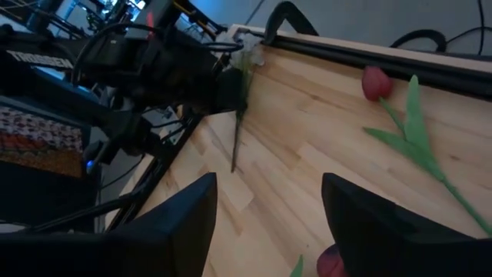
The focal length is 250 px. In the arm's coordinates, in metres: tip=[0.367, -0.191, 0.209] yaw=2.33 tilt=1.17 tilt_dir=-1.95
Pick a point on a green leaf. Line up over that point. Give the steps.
Green leaf: pixel (416, 134)
Where the gripper would land: (417, 256)
Error right in the image ≈ 0.044 m
Error up in the image ≈ 0.113 m
Image right, in the arm's axes = (cos(yaw), sin(yaw)) = (cos(2.33), sin(2.33)) = (-0.688, 0.725)
Image up, in the arm's axes = (-sin(yaw), cos(yaw)) = (-0.725, -0.688)
Move = error right × image right + error up × image up = 0.044 × (-0.688, 0.725) + 0.113 × (-0.725, -0.688) = (-0.112, -0.046) m
New position = tip + move = (0.367, -0.191) + (-0.112, -0.046) = (0.255, -0.237) m
Distance to move = √((-0.112)² + (-0.046)²) = 0.121 m
Lined up already (within 0.02 m)? 0.121 ≥ 0.02, so no
